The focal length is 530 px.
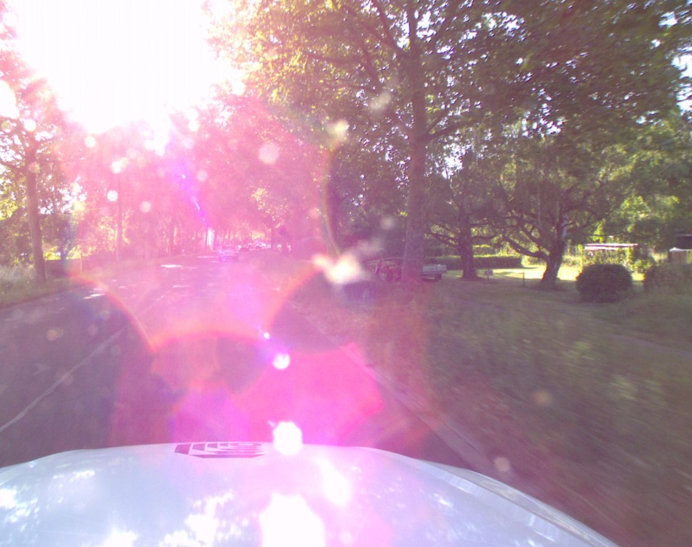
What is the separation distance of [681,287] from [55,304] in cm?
1904

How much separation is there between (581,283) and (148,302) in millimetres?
17622

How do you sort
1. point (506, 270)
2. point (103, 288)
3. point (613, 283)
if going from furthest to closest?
point (506, 270) → point (613, 283) → point (103, 288)

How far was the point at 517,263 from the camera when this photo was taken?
50.0 meters

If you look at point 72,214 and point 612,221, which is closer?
point 612,221

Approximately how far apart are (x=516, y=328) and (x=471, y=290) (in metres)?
23.3

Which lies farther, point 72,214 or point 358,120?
point 72,214

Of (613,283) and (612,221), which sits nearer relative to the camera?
(613,283)

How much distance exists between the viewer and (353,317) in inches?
377

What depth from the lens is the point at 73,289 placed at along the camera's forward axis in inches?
703

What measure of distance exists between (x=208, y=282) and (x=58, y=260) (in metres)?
34.1

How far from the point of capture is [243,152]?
2818cm

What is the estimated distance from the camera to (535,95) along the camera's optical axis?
11928mm

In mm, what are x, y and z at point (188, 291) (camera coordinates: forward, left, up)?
(17689, 5474, -628)

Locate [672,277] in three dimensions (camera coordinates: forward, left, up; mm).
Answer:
(23725, -11600, -33)

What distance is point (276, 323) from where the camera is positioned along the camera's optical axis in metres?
10.5

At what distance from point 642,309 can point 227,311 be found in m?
14.1

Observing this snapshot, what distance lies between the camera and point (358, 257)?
6550 centimetres

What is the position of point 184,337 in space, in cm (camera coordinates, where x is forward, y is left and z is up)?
(865, 275, -108)

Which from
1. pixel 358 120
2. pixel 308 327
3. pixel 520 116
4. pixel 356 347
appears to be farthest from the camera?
pixel 358 120

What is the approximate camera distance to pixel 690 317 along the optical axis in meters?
17.4

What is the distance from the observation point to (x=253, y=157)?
28.0 m

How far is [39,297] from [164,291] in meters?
4.29
